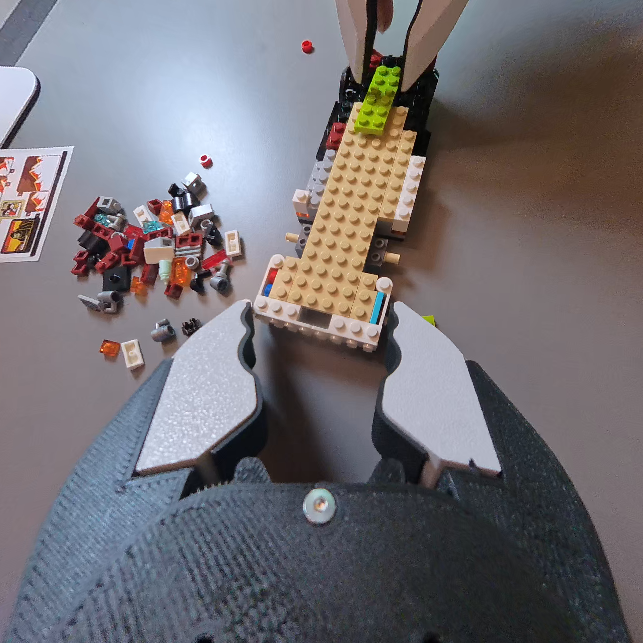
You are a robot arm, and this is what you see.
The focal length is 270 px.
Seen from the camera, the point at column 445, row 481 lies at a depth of 6.0 centimetres.
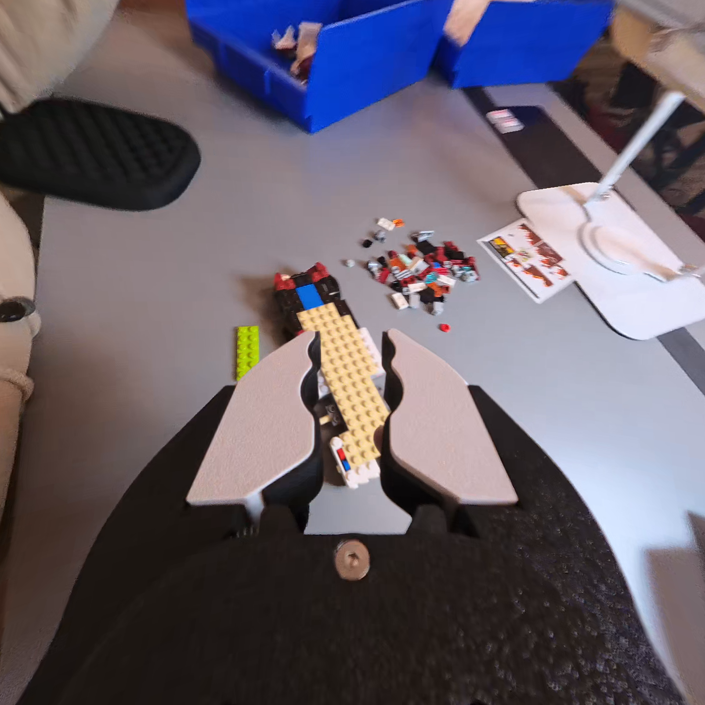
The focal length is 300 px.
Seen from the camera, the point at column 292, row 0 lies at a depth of 43.4 centimetres.
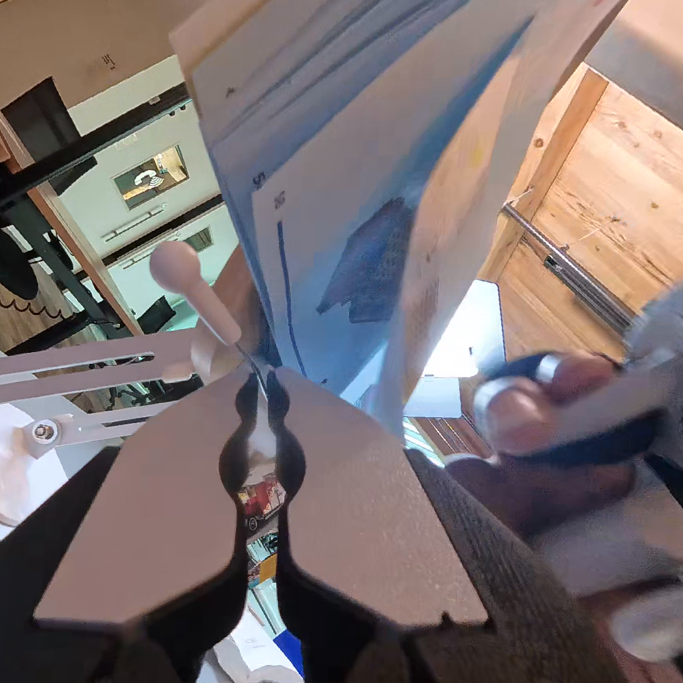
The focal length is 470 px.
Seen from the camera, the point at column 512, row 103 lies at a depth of 13.2 centimetres.
